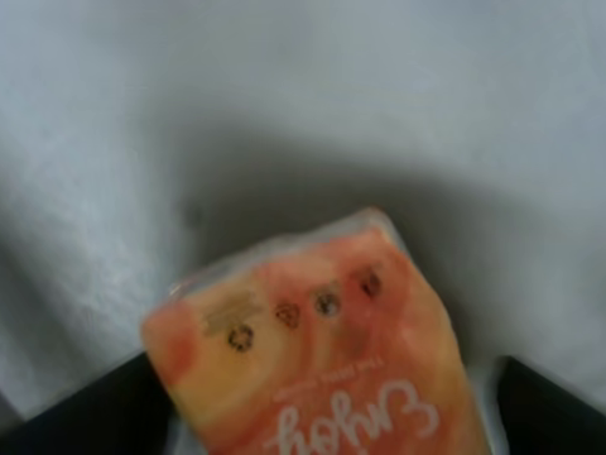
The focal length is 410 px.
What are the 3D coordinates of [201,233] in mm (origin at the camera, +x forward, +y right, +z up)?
(93, -22, -1)

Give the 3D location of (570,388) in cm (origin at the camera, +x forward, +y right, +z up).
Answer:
(10.7, 7.3, -4.4)

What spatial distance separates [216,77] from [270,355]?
0.06 metres

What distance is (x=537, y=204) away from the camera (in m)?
0.10

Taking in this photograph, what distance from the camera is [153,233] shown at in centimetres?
9.3

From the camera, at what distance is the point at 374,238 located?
0.242 ft

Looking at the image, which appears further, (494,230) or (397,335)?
(494,230)

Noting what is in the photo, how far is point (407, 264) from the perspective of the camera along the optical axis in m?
0.07

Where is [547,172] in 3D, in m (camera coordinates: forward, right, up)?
(0.094, 0.059, 0.013)

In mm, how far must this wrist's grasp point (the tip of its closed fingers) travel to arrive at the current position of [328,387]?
24

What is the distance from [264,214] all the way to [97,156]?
3.6 cm

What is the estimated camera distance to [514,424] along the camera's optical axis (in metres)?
0.08

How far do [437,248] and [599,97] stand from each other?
5.2 centimetres

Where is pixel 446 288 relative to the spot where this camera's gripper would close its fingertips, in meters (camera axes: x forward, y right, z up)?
(0.004, 0.030, 0.019)

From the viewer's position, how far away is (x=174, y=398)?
0.07 meters

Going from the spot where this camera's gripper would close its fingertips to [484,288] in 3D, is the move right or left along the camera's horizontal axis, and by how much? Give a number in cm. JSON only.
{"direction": "right", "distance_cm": 4.0}

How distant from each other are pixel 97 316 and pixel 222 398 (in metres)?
0.04

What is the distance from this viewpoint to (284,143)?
90 millimetres

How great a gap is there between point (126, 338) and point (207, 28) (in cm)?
7.1

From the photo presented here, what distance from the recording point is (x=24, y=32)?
0.08m

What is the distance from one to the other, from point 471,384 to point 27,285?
0.11 m

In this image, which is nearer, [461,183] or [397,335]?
[397,335]

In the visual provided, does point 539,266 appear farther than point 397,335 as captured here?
Yes

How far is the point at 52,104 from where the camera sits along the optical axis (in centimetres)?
8.6
